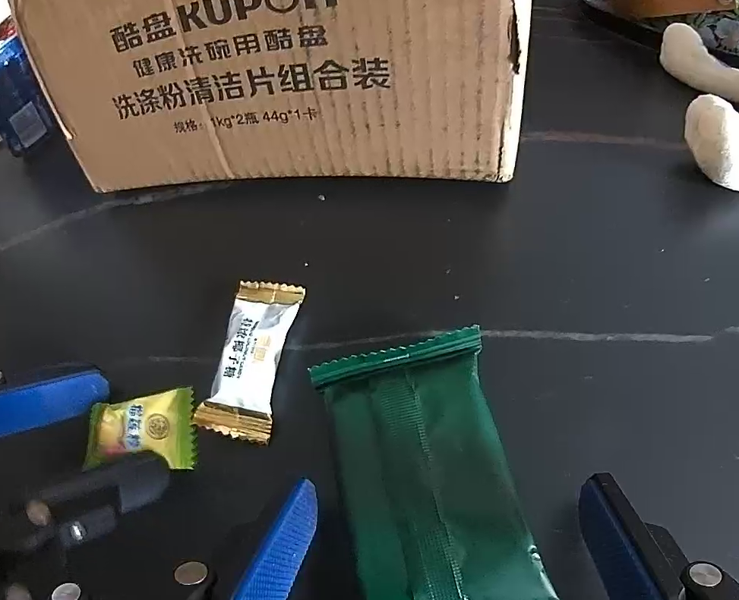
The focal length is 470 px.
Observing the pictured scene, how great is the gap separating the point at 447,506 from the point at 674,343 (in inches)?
3.89

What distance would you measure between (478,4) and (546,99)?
13.0cm

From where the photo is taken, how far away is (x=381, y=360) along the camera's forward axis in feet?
0.456

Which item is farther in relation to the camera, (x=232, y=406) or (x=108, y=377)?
(x=108, y=377)

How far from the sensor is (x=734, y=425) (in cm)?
11.6

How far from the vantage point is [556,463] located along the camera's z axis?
0.123m

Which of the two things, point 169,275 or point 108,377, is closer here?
point 108,377

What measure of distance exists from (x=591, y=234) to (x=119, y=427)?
0.191 meters

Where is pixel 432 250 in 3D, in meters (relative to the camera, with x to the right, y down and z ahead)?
(0.024, -0.019, 0.179)

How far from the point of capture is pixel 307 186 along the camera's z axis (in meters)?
0.216

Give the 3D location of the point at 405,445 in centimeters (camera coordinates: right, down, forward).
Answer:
(0.9, 4.0, 12.3)

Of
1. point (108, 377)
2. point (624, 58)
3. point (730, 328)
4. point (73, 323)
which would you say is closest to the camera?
point (730, 328)

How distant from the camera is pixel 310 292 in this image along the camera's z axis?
0.176 metres

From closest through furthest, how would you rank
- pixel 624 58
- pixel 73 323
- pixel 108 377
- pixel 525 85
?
pixel 108 377
pixel 73 323
pixel 525 85
pixel 624 58

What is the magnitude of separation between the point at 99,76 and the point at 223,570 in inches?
8.23

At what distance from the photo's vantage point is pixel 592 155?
0.667 ft

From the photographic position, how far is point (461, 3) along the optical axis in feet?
0.423

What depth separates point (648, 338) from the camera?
142 millimetres

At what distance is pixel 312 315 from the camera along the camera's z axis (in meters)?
0.170

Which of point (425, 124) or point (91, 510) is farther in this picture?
point (425, 124)

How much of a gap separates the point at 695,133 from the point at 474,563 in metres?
0.213

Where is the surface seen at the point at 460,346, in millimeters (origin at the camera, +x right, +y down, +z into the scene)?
(28, 14, 140)

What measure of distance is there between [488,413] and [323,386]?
0.050 meters
